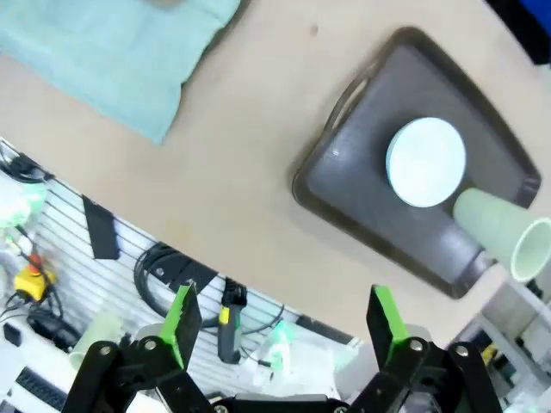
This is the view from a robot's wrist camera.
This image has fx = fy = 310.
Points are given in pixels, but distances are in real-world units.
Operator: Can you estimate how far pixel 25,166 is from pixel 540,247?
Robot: Around 0.881 m
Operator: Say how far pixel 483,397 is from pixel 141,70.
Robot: Around 0.420 m
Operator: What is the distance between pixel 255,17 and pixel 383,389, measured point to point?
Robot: Around 0.394 m
